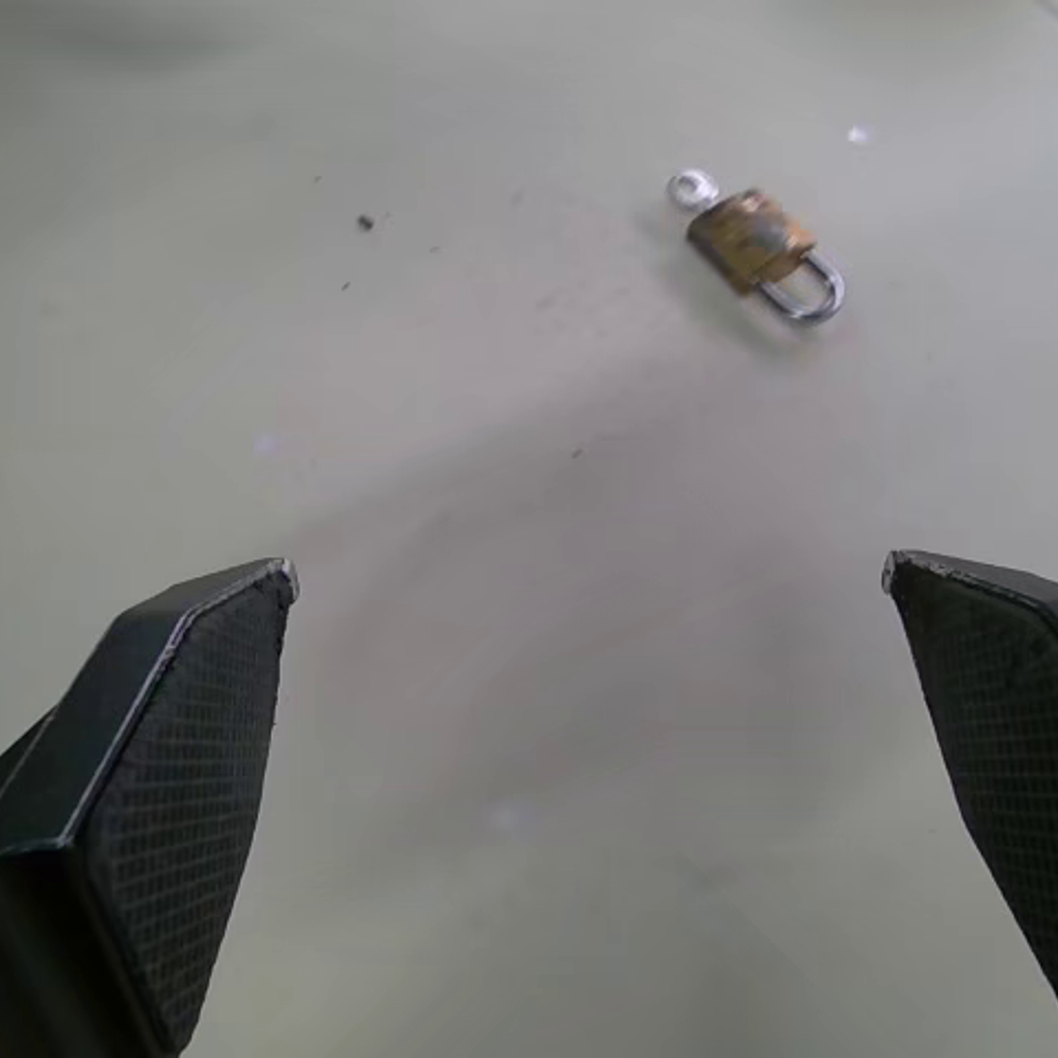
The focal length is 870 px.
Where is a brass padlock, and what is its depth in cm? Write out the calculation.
Pixel: (743, 232)
Endpoints: (724, 276), (786, 214)
Size in pixels = √((786 − 724)² + (276 − 214)²) = 88 px
Real size ≈ 2.0 cm
Distance = focal length × real size ÷ size in pixels = 870 × 2.0 ÷ 88 = 19.8 cm
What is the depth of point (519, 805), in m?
0.128
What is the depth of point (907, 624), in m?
0.100
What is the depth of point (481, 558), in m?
0.162
